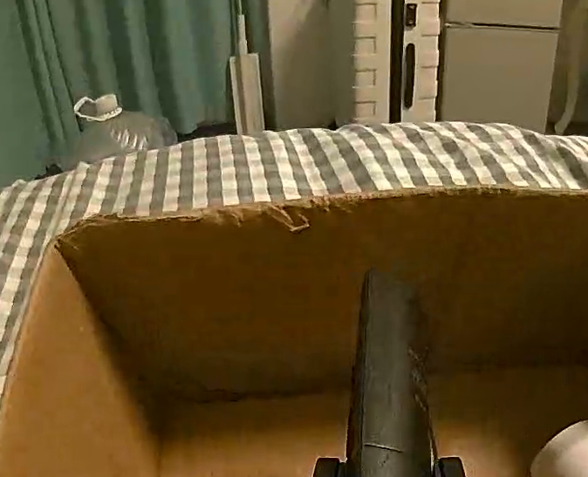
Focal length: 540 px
How far off is point (x=105, y=77) from whoever took this picture? Answer in a sentence.
The picture puts point (x=105, y=77) at a depth of 1.96 metres.
In three-dimensional space, how far apart are point (x=24, y=117) and the open cardboard box located at (x=249, y=257)? Answer in a sentence. If it isn't there, say absent.
Taking depth into account, point (x=24, y=117) and the open cardboard box located at (x=249, y=257) are 1.96 metres apart.
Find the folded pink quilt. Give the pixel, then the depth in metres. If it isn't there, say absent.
absent
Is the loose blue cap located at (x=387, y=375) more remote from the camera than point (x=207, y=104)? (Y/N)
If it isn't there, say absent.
absent
